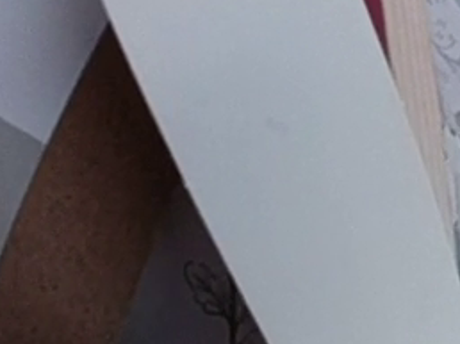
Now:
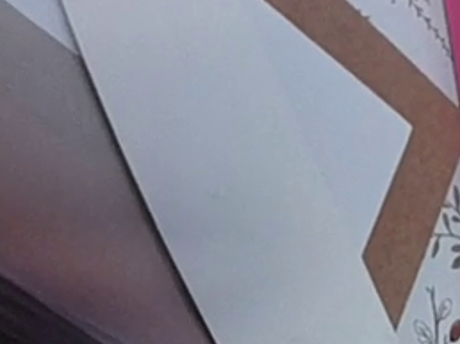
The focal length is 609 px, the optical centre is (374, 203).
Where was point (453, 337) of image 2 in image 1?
hidden
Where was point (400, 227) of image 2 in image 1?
hidden
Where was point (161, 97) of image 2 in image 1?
out of view
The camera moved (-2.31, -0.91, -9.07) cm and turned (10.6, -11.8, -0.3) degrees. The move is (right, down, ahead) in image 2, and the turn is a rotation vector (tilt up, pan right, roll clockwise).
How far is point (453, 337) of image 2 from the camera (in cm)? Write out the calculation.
In image 1: hidden, so can't triangulate
Depth ≈ 19.5 cm
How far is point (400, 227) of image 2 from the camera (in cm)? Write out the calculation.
In image 1: hidden, so can't triangulate
Depth ≈ 18.2 cm
